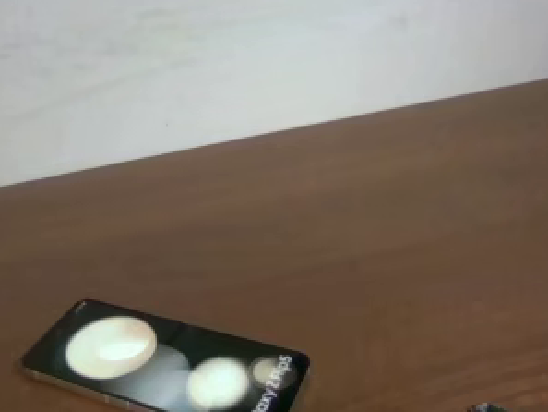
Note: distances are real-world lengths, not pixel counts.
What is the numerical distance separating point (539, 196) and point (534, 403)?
9.24 inches

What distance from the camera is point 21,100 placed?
551mm

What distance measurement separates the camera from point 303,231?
48.4 centimetres

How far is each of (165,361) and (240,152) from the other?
31.9cm

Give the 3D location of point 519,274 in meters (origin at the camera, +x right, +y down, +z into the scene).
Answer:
(0.162, 0.046, 0.425)

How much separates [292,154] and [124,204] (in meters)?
0.18

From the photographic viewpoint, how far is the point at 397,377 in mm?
342

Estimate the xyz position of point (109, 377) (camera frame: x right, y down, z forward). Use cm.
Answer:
(-9.5, 10.0, 33.6)

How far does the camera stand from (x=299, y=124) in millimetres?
674

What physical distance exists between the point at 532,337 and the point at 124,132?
1.350ft

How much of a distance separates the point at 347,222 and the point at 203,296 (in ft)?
0.47

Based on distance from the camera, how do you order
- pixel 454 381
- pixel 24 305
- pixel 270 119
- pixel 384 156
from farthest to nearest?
pixel 270 119, pixel 384 156, pixel 24 305, pixel 454 381

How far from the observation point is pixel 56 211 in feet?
1.74

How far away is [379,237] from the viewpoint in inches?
18.59

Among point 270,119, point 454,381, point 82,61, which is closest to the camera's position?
point 454,381

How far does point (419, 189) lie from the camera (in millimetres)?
540

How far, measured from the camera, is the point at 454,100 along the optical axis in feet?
2.37

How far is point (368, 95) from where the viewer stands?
68.8cm

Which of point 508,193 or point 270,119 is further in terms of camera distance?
point 270,119

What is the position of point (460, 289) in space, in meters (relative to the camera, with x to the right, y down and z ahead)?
(0.120, 0.055, 0.413)

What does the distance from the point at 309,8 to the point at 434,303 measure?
1.145 feet

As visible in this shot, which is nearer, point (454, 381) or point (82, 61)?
point (454, 381)

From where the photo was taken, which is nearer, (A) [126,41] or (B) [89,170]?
(A) [126,41]
